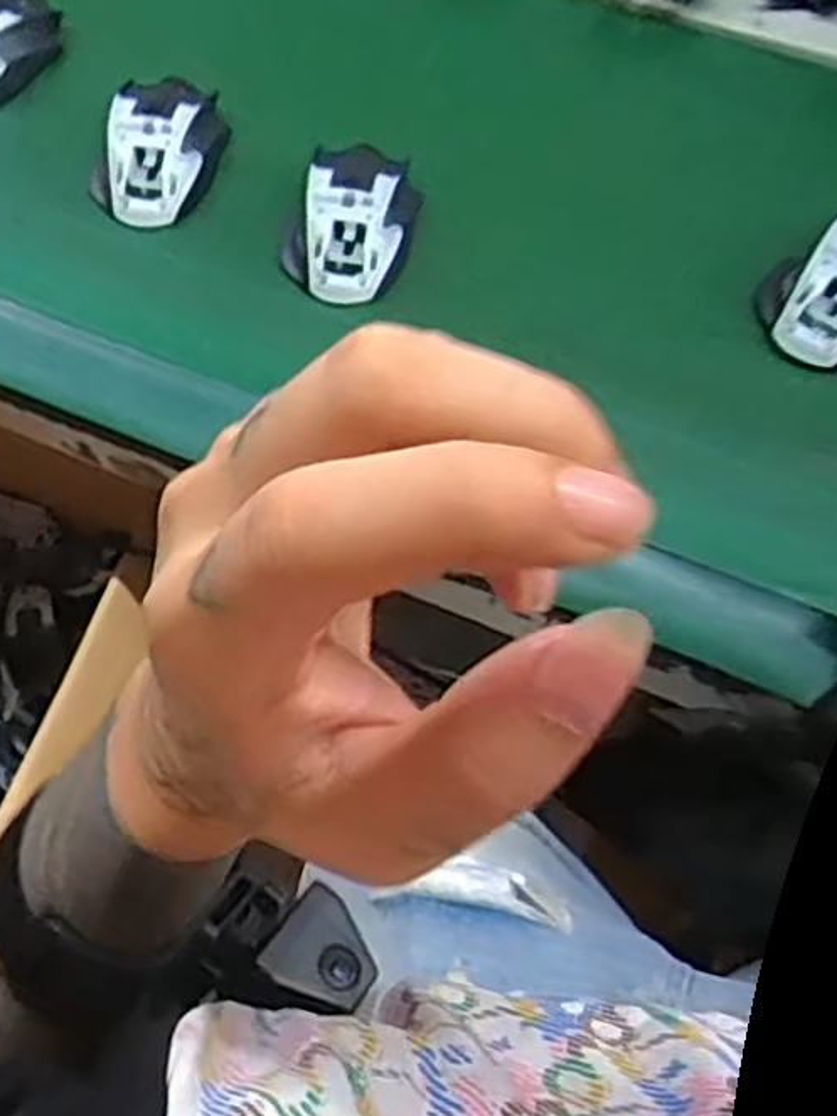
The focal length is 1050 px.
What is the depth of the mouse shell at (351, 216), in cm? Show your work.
Edges: (376, 149), (325, 305)
Actual span ≈ 9.8 cm
Span in pixels = sqrt((376 - 325)^2 + (305 - 149)^2) = 164 px
Depth = focal length * actual span / span in pixels = 1050 * 9.8 / 164 = 62.7 cm
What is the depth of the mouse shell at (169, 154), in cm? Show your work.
Edges: (162, 79), (161, 230)
Actual span ≈ 9.5 cm
Span in pixels = sqrt((162 - 161)^2 + (230 - 79)^2) = 151 px
Depth = focal length * actual span / span in pixels = 1050 * 9.5 / 151 = 66.1 cm
